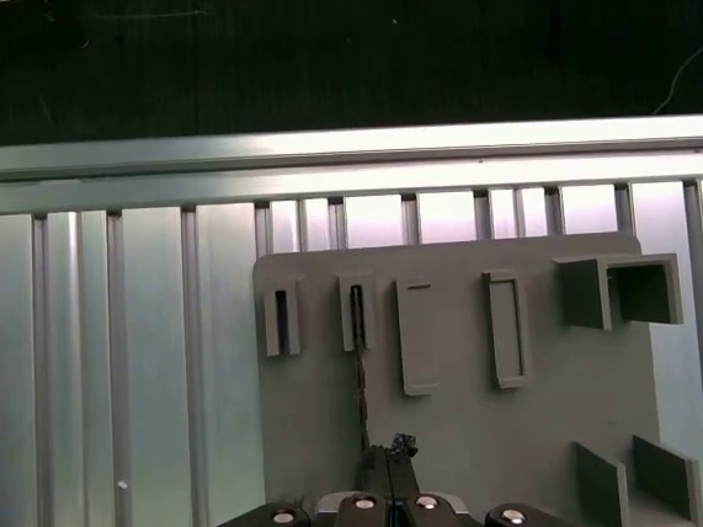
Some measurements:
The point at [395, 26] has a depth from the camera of 108.9 cm.
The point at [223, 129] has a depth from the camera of 106.6 cm.
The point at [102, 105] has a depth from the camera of 106.3 cm.
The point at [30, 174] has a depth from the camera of 25.7 cm.
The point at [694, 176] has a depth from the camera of 27.0 cm.
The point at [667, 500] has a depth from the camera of 23.1 cm.
